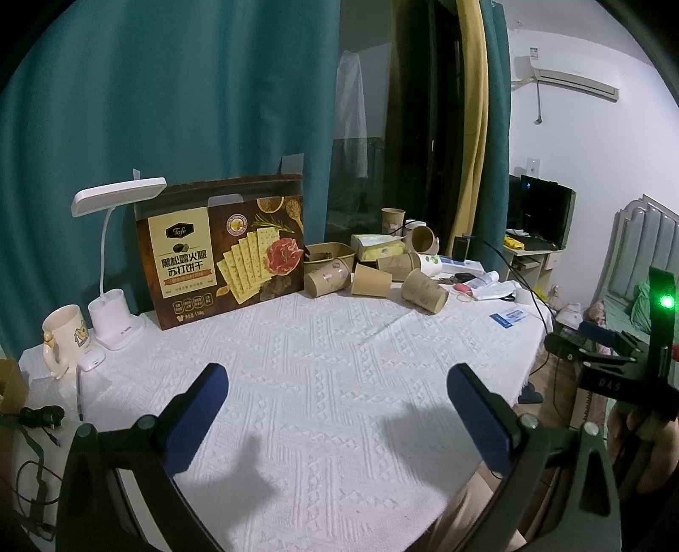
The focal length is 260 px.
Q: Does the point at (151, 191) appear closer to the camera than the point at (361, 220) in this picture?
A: yes
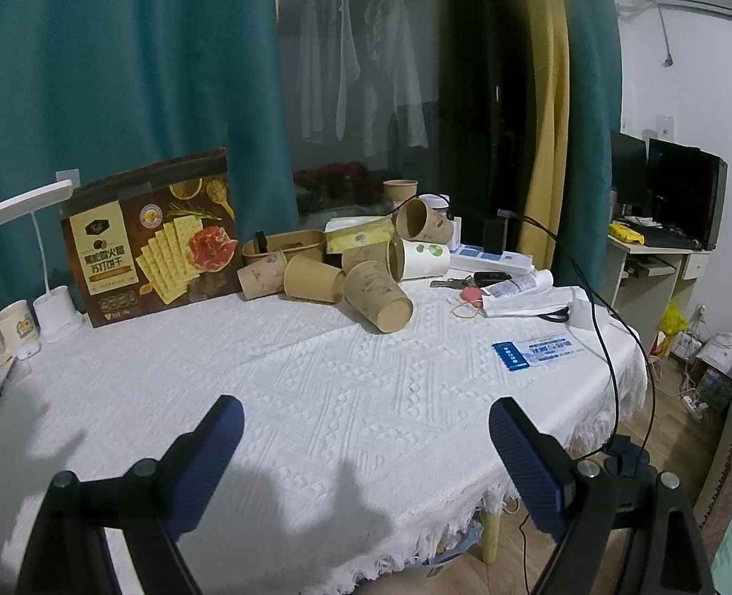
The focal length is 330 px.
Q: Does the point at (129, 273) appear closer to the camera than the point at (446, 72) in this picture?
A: yes
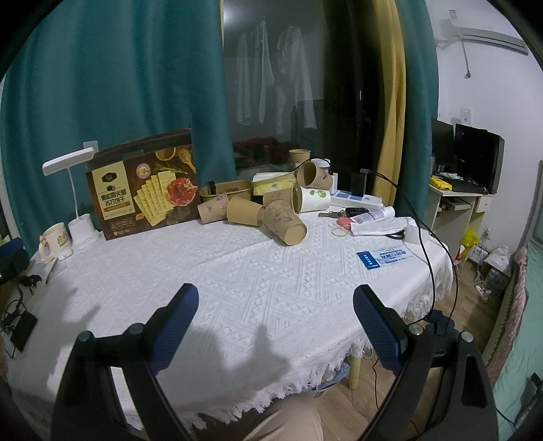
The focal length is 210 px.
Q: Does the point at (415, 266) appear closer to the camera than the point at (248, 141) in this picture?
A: yes
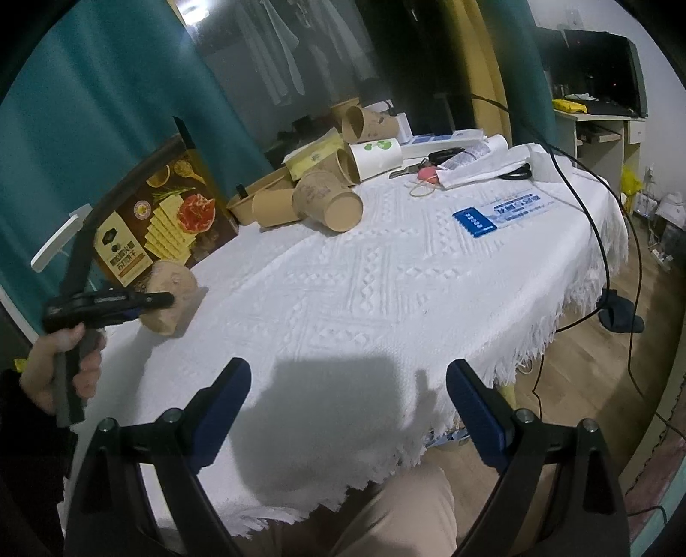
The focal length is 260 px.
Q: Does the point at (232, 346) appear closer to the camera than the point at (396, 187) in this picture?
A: yes
